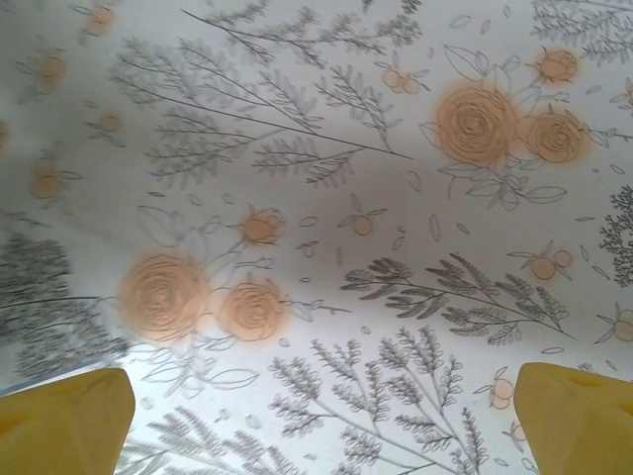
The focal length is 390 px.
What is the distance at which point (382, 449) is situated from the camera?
0.171 meters

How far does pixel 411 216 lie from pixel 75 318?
0.163m

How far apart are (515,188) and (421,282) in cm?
6.7

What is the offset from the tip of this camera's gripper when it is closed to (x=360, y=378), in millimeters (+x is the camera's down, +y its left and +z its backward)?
(28, -17, -82)

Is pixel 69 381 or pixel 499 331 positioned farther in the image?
pixel 499 331

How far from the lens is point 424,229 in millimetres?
185

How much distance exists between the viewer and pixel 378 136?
0.191 metres

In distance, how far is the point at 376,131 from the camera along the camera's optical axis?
191 mm

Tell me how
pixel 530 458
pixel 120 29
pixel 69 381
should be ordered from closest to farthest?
pixel 69 381 → pixel 530 458 → pixel 120 29

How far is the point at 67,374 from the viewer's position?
171 mm

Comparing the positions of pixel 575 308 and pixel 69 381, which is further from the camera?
pixel 575 308

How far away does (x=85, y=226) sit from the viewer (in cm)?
18.0

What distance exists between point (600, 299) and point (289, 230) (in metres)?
0.153

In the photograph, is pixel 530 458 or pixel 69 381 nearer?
pixel 69 381

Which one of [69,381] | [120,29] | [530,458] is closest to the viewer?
[69,381]

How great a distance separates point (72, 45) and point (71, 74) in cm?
1.6

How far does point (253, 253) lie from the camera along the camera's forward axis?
7.13 inches

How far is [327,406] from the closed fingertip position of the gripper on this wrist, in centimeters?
8.9

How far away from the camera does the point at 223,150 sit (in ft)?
0.614

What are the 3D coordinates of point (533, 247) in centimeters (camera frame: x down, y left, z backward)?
(0.5, -10.4, -18.6)

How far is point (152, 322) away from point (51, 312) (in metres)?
0.046

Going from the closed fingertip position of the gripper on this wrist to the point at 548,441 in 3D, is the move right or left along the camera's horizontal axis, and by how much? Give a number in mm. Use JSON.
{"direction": "right", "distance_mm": 48}

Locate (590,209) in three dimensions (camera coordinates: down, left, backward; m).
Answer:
(-0.014, -0.135, -0.190)

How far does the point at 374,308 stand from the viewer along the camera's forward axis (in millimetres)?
180

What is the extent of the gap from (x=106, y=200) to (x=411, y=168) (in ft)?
0.484

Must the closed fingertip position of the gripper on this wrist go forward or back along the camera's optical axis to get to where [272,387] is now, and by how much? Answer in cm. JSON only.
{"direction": "forward", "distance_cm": 8.0}

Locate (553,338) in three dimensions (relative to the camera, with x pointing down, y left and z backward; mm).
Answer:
(48, -110, -180)
